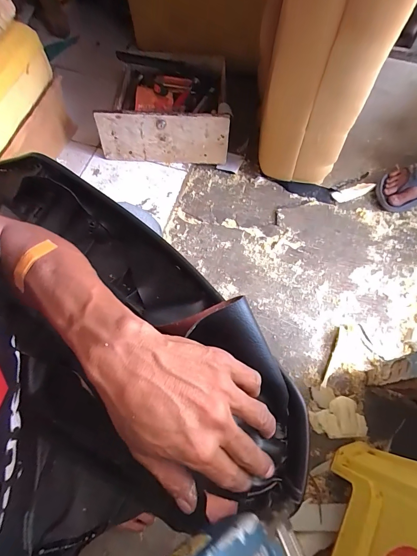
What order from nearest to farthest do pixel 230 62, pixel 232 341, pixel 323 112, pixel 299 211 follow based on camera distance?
pixel 232 341, pixel 323 112, pixel 299 211, pixel 230 62

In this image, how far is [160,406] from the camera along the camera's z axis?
0.222 metres

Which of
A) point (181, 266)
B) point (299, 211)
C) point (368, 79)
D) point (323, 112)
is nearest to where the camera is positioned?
point (181, 266)

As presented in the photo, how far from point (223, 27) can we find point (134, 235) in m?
0.824

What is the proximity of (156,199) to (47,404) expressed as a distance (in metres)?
0.638

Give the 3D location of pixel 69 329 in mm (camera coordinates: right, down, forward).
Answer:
(-112, 42, 260)

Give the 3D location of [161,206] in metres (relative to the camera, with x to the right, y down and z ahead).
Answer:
(-0.132, -0.202, 0.906)

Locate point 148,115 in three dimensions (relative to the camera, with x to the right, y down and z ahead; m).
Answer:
(-0.151, -0.411, 0.815)

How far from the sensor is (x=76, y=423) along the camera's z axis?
1.255 ft

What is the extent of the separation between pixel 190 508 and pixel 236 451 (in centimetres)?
6.2

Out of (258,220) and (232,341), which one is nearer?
(232,341)

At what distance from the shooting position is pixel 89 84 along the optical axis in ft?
3.737

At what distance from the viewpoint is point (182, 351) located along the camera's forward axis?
24.6 centimetres

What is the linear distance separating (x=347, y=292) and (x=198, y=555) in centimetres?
73.7

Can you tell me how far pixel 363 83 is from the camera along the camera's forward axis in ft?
2.030

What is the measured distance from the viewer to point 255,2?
0.746 meters

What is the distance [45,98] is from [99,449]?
2.742ft

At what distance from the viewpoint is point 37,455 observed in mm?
437

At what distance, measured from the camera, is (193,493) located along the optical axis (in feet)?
0.829

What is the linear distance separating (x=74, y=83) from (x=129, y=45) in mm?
234

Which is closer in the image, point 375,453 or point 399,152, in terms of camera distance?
point 375,453

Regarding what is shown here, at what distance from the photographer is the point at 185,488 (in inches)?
9.92

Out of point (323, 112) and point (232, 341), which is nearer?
point (232, 341)
